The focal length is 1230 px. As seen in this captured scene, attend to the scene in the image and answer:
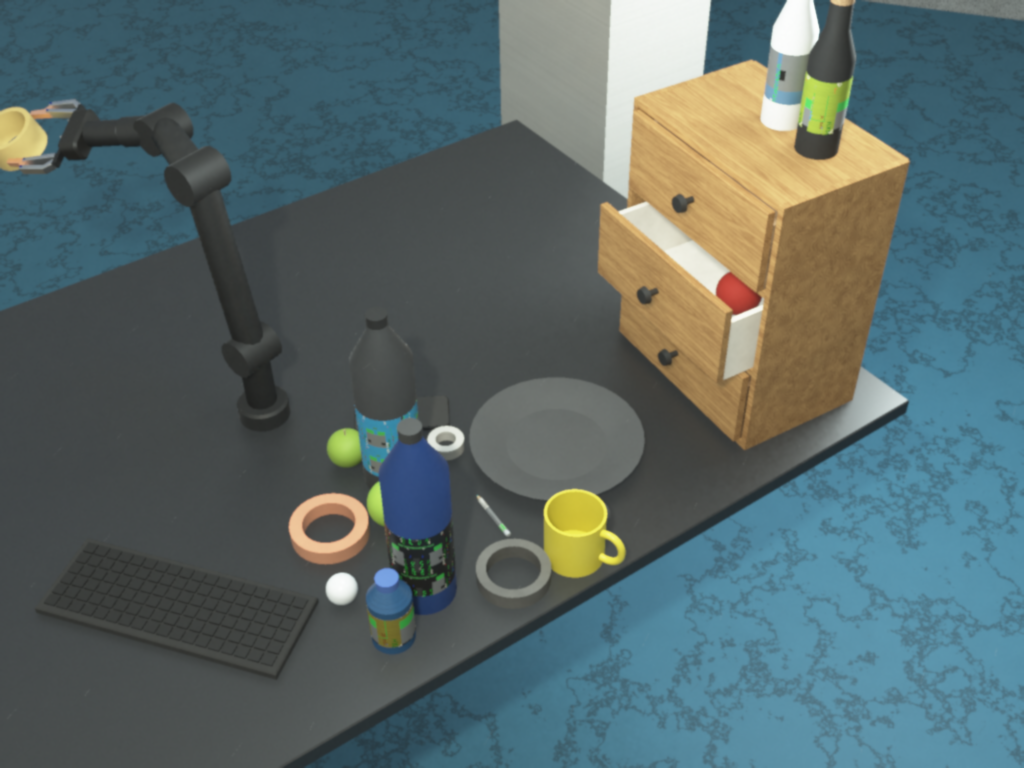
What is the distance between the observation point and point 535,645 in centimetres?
252.6

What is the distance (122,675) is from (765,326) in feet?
3.21

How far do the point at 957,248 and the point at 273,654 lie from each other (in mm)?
2611

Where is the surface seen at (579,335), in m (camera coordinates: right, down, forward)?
(0.114, -0.082, 2.082)

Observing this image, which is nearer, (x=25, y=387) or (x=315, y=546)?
(x=315, y=546)

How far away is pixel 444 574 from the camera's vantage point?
63.63 inches

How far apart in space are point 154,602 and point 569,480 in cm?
61.1

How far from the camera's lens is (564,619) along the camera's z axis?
257.3 cm

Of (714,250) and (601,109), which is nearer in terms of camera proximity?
(714,250)

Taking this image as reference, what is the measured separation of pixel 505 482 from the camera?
1807 mm

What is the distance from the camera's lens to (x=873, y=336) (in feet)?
10.63

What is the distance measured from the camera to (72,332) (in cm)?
210.4

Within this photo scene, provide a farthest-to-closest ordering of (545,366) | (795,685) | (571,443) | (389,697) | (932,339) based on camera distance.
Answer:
(932,339) → (795,685) → (545,366) → (571,443) → (389,697)

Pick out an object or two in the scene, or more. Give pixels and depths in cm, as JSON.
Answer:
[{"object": "bottle", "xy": [381, 390], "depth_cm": 167.1}]

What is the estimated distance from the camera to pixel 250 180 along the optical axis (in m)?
3.83

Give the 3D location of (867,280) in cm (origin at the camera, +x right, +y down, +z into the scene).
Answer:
(51.4, -15.0, 177.7)

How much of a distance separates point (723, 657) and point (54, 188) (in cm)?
255.0

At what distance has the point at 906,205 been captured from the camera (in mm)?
3689
